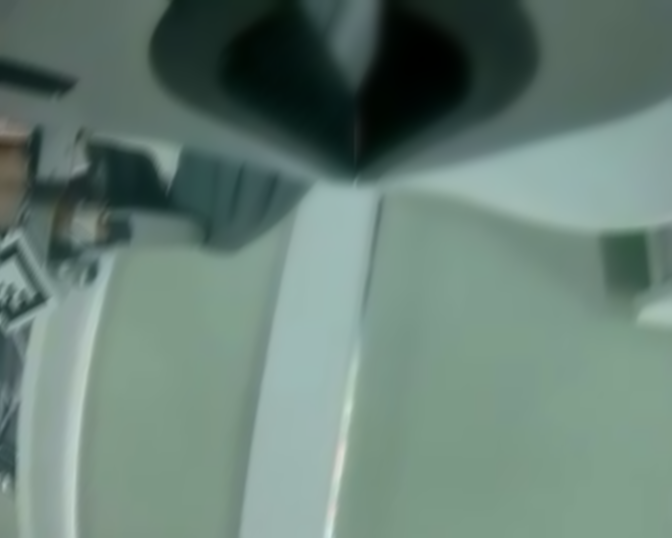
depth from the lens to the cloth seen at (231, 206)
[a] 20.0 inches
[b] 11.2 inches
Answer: [b]
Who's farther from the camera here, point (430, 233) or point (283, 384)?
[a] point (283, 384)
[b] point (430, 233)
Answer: [b]
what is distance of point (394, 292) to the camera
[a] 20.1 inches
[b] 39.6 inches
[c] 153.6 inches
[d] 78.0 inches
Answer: [b]
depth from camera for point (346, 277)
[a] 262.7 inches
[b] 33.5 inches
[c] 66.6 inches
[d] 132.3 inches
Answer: [b]
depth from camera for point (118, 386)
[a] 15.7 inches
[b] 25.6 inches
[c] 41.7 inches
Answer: [c]
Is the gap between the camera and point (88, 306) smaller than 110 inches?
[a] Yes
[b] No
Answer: [a]
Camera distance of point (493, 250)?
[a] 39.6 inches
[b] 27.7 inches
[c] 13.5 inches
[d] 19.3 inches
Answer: [a]
